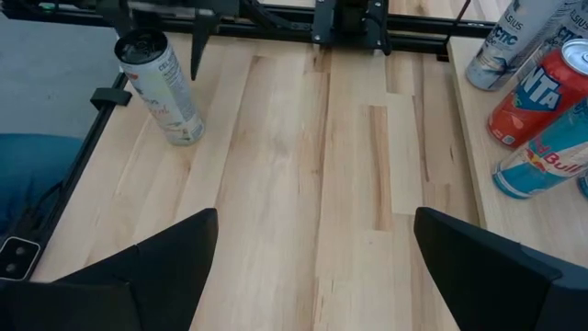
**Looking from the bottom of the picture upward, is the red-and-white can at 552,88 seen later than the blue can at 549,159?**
yes

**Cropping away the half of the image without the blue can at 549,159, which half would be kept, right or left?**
right

